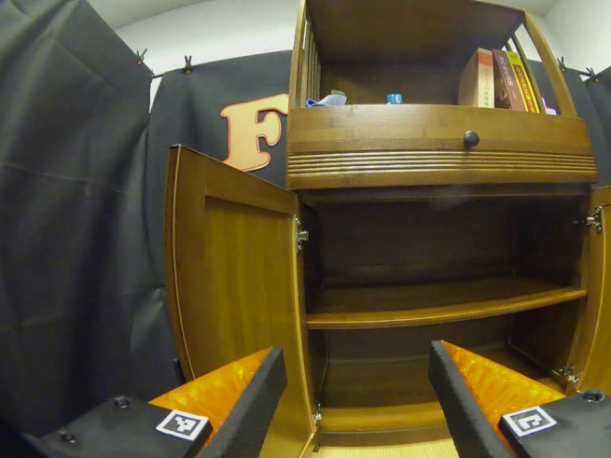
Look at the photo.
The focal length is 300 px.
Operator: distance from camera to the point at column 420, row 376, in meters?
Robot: 0.634 m from the camera.
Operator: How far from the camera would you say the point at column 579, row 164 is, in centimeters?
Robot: Estimated at 36.6 cm.
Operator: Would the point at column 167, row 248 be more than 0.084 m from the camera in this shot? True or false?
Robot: true
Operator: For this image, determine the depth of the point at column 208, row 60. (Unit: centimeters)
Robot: It's about 121.7 cm away.
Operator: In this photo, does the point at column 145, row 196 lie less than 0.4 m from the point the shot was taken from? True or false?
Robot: false
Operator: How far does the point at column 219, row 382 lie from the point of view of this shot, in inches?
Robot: Estimated at 4.5 in.
